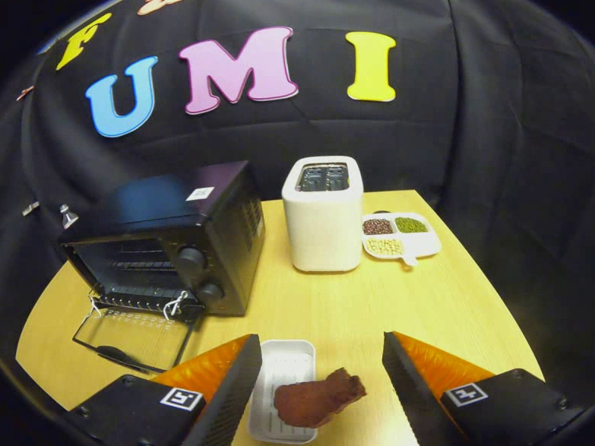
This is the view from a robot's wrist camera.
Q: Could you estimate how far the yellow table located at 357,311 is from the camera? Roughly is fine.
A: 32 cm
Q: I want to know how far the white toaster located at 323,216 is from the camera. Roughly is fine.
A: 35 cm
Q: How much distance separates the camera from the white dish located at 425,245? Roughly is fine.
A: 41 cm
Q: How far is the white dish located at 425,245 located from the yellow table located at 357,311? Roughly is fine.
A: 20 cm
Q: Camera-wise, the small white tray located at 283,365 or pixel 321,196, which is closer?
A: the small white tray located at 283,365
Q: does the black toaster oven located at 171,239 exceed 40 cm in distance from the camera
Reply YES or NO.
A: NO
